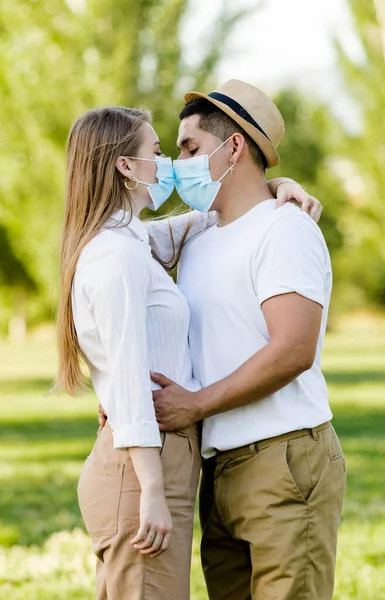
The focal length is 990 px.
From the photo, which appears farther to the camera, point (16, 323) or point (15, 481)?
point (16, 323)

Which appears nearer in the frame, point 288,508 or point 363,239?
point 288,508

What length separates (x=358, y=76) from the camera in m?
25.8

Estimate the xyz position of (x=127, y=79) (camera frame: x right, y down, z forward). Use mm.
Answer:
(-1006, -3412, 15273)

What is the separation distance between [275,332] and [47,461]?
7543 mm

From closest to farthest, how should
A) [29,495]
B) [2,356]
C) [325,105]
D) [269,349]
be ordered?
1. [269,349]
2. [29,495]
3. [2,356]
4. [325,105]

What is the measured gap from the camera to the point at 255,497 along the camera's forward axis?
137 inches

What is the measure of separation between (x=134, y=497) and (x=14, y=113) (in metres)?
14.1

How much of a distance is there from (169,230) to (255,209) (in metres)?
0.49

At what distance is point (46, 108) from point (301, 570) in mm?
13420

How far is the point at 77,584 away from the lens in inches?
216

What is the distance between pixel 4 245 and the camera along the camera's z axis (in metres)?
38.9

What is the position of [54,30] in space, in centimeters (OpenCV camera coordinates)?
(-220, -430, 1576)

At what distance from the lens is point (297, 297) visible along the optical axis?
10.9 feet

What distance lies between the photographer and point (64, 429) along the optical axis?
13109mm

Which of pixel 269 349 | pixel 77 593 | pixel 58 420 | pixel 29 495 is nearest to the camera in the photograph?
pixel 269 349

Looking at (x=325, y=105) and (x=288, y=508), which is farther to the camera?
(x=325, y=105)

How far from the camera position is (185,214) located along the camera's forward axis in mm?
4203

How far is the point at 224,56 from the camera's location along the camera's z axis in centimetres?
1619

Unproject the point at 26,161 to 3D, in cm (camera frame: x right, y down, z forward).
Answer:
(-284, -237, 1688)

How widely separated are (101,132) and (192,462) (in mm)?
1178

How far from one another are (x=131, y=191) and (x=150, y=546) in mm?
1221

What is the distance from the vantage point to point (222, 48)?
53.2 ft
